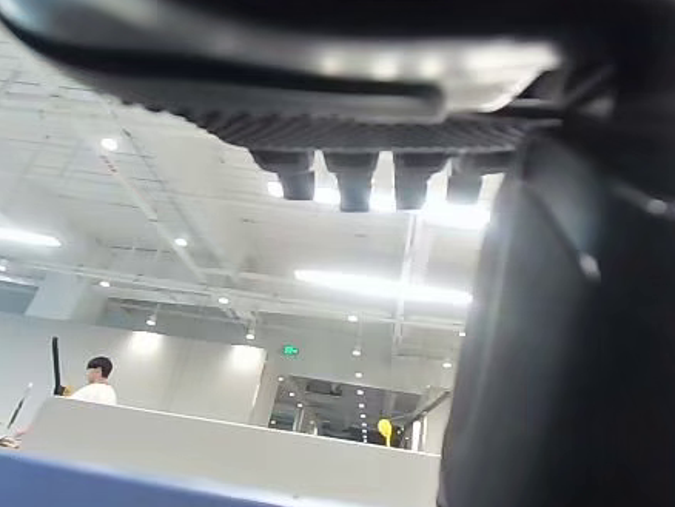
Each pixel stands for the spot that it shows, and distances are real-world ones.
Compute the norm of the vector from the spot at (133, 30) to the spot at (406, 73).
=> 29 mm
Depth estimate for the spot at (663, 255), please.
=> 41 mm
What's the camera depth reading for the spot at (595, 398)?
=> 45 mm
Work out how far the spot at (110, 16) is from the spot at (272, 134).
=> 28 mm
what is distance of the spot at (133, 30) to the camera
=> 48 mm
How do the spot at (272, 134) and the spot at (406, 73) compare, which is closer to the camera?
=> The spot at (406, 73)
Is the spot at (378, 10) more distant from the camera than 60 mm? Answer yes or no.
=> No
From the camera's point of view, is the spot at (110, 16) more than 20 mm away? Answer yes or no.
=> Yes
